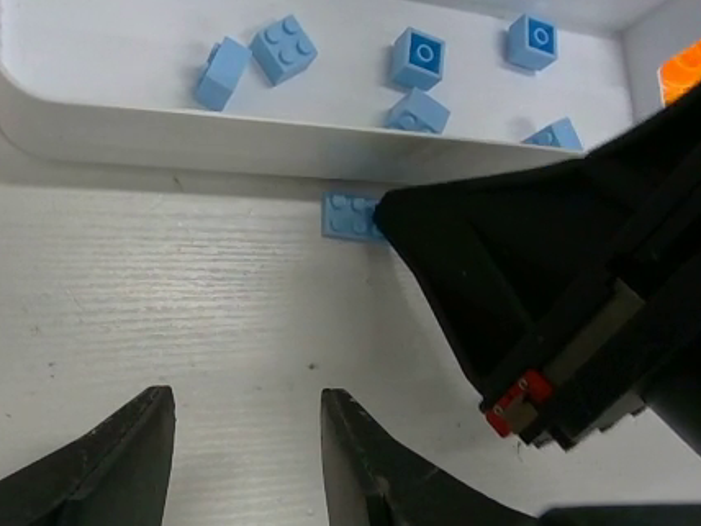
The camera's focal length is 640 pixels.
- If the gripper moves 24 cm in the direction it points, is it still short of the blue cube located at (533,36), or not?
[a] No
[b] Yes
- a
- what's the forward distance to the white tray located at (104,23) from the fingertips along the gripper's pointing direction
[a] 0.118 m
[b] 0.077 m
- a
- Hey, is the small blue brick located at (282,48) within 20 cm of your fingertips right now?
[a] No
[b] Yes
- b
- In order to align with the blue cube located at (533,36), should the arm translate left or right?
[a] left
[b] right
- b
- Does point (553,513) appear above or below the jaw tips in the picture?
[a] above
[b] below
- b
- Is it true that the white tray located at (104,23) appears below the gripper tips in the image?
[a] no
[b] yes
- a
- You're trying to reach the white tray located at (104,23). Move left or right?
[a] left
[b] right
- a
